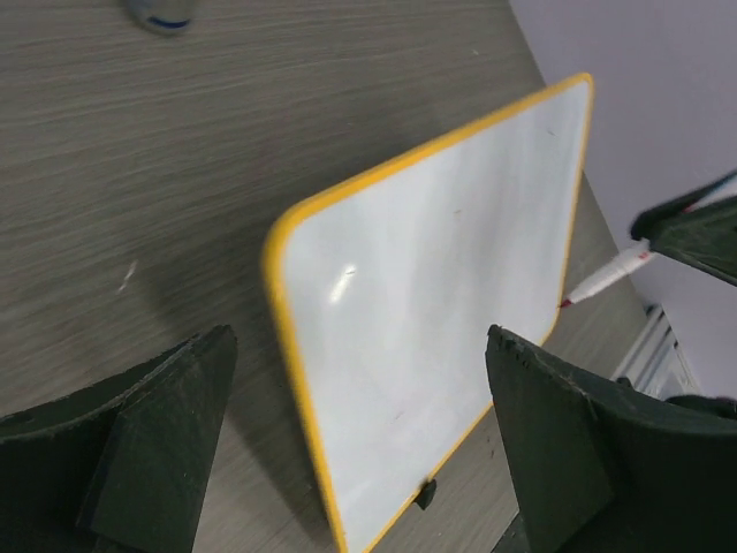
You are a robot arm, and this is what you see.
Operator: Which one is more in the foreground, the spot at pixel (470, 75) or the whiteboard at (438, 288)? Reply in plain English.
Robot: Of the whiteboard at (438, 288) and the spot at pixel (470, 75), the one nearer the lens is the whiteboard at (438, 288).
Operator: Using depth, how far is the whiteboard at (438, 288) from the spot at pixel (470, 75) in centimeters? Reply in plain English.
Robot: The segment joining the whiteboard at (438, 288) and the spot at pixel (470, 75) has a length of 41.5 cm.
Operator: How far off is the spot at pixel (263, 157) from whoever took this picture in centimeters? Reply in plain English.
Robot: Looking through the camera, the spot at pixel (263, 157) is about 38.0 cm away.
